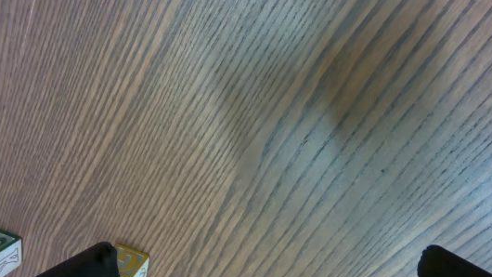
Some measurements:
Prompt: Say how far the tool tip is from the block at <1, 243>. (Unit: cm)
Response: 29.1 centimetres

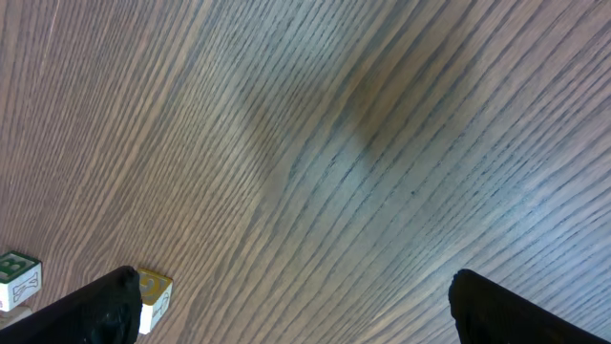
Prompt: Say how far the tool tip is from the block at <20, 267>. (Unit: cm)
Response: 29.3 centimetres

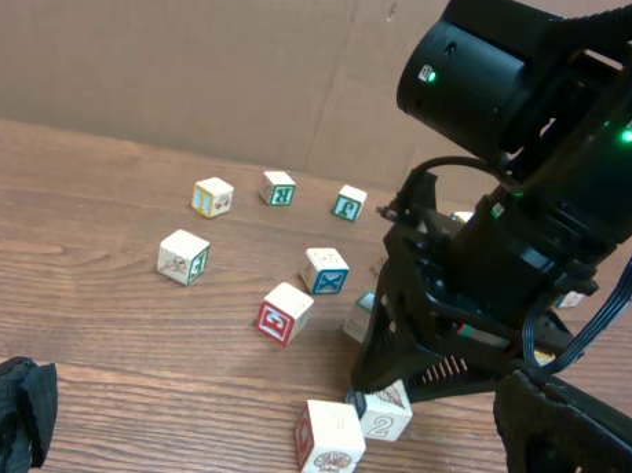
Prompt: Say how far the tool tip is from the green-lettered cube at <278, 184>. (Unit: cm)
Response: 42.5 centimetres

